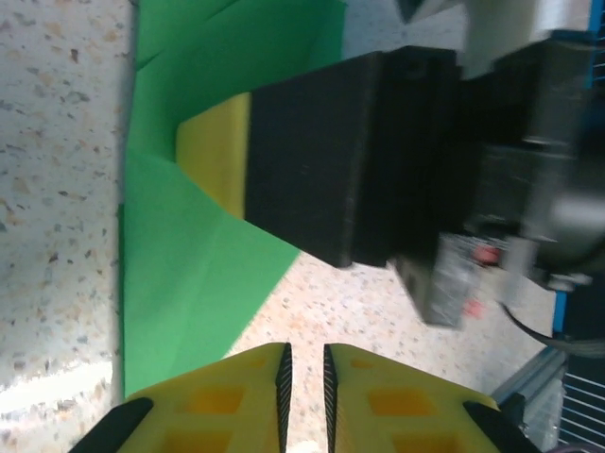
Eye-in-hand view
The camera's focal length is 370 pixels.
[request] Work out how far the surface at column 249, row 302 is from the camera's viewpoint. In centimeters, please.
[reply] The range from the camera to the surface at column 249, row 302 is 15.8 cm.
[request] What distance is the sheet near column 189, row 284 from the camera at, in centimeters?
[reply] In this image, the depth of the sheet near column 189, row 284 is roughly 13.8 cm.
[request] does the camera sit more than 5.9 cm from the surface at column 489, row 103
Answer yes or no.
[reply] Yes
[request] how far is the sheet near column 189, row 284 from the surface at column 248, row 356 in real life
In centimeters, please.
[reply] The segment joining the surface at column 248, row 356 and the sheet near column 189, row 284 has a length of 6.6 cm.
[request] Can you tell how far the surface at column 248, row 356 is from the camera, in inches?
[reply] The z-distance from the camera to the surface at column 248, row 356 is 3.2 in.
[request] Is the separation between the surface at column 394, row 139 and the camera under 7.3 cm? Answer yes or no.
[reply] No
